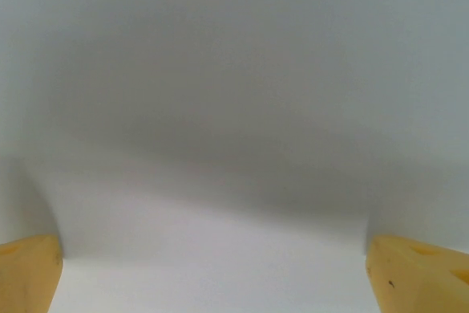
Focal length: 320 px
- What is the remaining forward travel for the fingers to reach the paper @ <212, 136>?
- ~0.2 in
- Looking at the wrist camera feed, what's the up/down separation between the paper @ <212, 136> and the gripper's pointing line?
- up: 1.4 in
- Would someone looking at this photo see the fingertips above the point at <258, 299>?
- yes
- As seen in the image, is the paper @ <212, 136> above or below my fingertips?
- above
